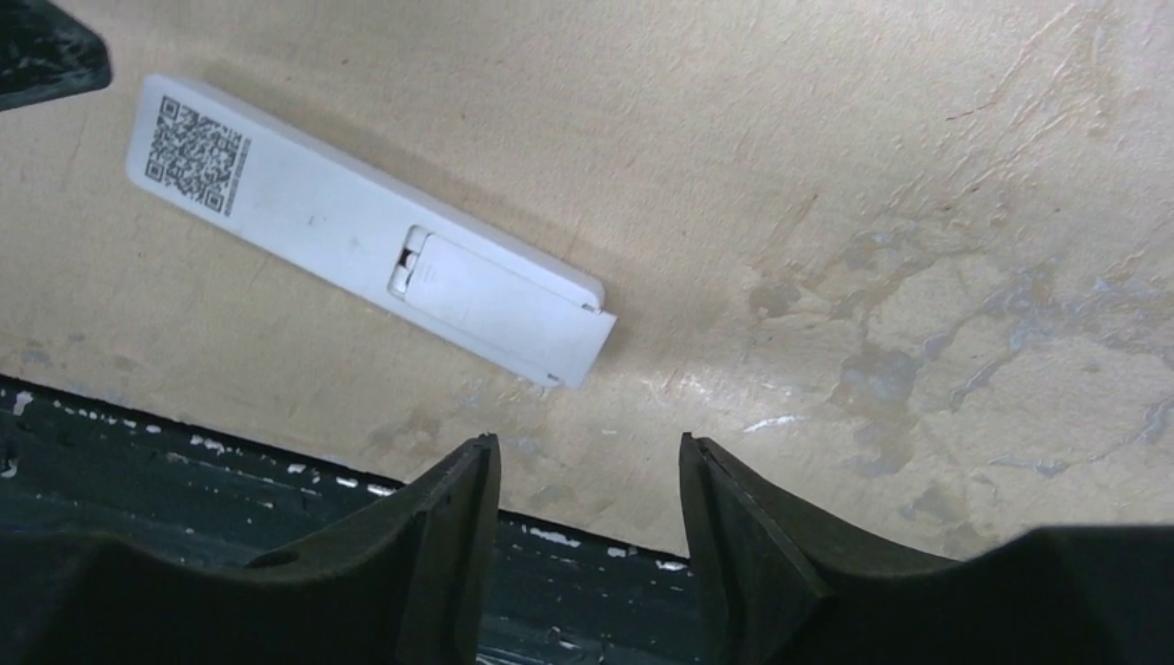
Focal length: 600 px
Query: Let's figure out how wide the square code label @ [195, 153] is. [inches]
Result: 1.1
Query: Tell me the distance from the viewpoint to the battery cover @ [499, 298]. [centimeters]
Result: 18.2
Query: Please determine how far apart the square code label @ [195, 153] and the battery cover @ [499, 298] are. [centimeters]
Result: 9.9
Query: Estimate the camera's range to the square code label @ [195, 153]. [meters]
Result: 0.176
